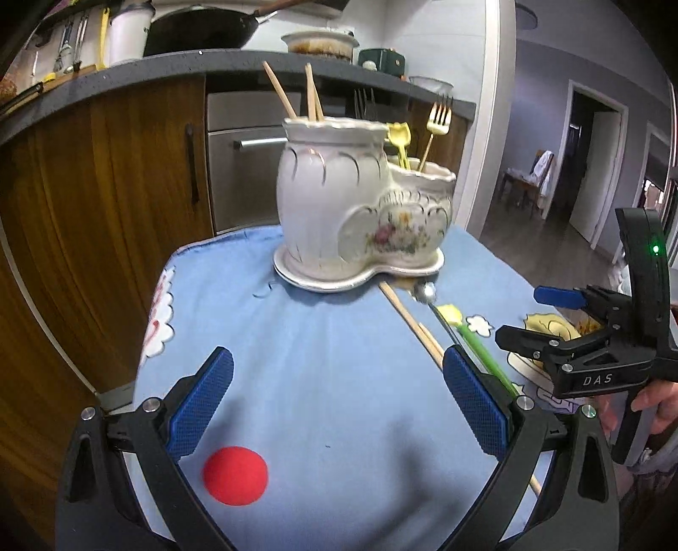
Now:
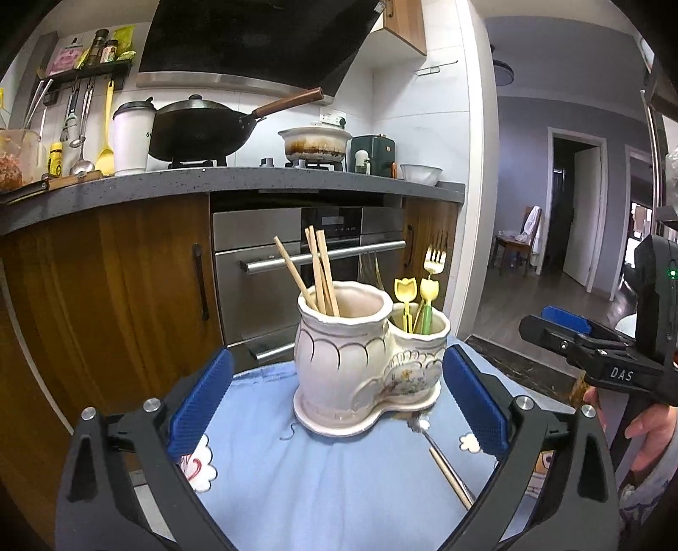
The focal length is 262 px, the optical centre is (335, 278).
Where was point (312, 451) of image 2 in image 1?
[289, 310]
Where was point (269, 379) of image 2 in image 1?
[252, 242]
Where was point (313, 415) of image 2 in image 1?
[295, 267]
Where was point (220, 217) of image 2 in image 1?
[216, 97]
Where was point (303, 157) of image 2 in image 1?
[306, 56]
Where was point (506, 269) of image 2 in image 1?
[512, 207]
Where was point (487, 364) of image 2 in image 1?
[493, 256]
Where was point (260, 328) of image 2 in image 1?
[252, 214]
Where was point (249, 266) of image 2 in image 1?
[242, 143]
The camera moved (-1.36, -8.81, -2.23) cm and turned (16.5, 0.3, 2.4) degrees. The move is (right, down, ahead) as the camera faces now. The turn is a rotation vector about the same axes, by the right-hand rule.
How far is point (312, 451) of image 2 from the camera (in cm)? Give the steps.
Match in image 1: (289, 310)
Lens distortion: too large to triangulate
Estimated depth ~ 22.6 cm
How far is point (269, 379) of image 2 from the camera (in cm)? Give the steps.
Match in image 1: (252, 242)
Lens distortion: too large to triangulate
Estimated depth ~ 31.9 cm
